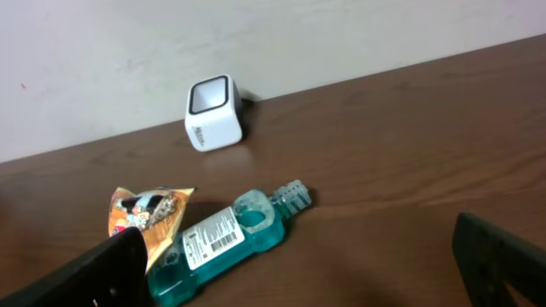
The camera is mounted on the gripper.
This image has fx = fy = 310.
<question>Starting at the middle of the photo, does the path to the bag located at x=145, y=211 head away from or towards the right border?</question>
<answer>Away from.</answer>
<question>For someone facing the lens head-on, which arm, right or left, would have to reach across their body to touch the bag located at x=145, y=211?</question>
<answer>Left.</answer>
